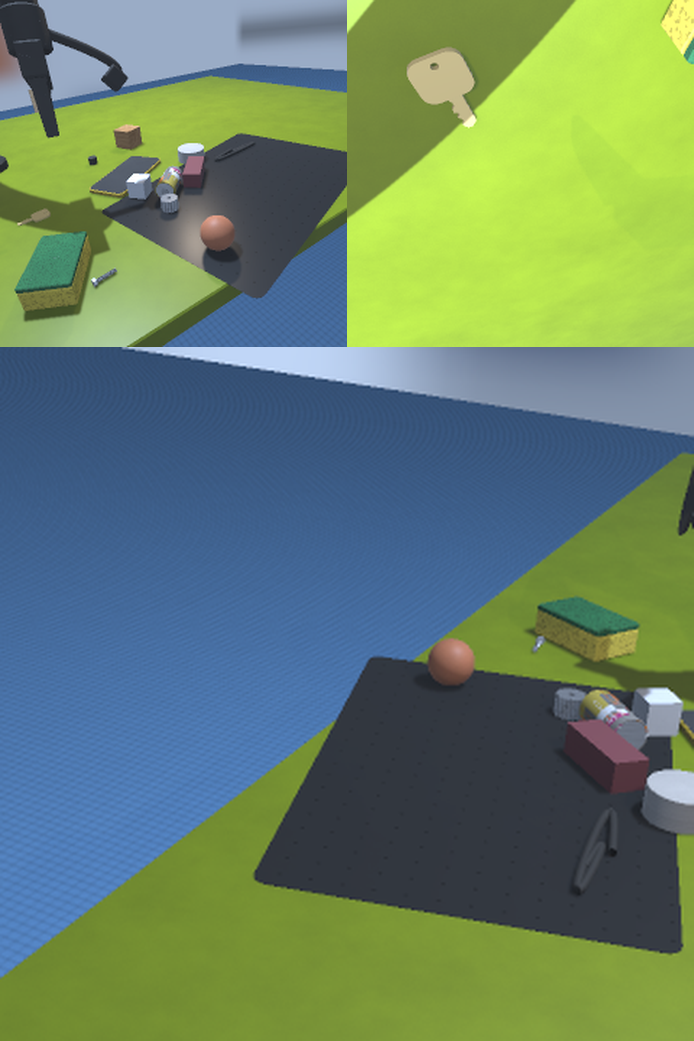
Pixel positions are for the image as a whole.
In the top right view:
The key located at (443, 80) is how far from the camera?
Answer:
0.225 m
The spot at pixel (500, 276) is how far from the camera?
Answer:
0.390 m
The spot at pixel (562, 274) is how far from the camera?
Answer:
0.416 m
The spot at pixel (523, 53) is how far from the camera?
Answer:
0.226 m
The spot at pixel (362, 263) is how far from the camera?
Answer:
0.329 m
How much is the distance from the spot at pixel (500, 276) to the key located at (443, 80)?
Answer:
0.209 m
